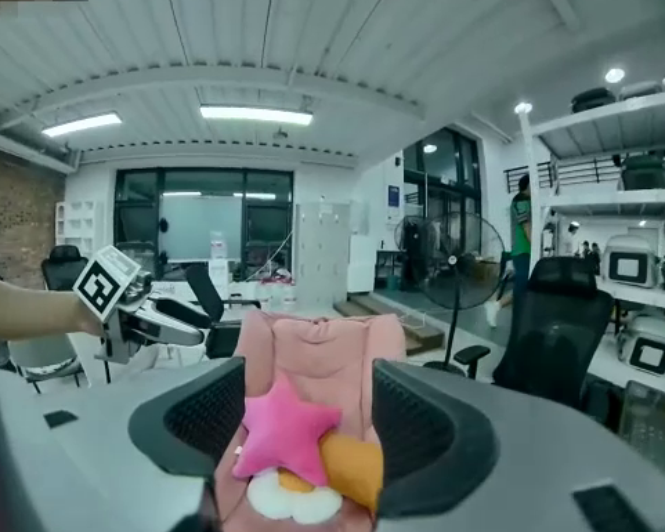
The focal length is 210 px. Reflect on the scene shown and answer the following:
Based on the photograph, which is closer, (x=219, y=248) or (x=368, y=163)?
(x=219, y=248)

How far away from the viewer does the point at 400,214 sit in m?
4.337

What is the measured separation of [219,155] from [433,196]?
487.9cm

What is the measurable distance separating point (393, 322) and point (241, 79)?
230.6 cm

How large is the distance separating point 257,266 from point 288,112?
2.693m

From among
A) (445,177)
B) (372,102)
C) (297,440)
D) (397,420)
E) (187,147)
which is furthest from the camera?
(445,177)

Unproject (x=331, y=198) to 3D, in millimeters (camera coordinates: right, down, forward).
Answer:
(-15, -1254, 3773)

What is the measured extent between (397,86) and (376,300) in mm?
2941

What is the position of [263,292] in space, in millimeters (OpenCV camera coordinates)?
(-1107, 428, 3240)

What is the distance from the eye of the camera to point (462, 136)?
5.119m

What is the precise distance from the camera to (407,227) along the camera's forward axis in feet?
14.226

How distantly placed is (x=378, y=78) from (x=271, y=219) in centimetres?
285.1

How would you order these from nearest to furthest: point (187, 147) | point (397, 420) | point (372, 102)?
point (397, 420)
point (372, 102)
point (187, 147)

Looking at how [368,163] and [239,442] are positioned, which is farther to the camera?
[368,163]

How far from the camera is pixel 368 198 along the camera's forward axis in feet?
13.246

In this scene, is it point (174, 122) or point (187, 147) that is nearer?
point (174, 122)

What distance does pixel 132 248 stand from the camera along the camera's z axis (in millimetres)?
2937

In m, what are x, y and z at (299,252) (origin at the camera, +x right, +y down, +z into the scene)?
(-0.535, -0.225, 3.353)

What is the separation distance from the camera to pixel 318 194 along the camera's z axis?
3700mm

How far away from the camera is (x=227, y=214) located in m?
3.518

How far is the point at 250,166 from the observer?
345.4 cm

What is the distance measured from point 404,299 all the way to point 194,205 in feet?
13.283

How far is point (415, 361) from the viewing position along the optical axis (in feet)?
6.294
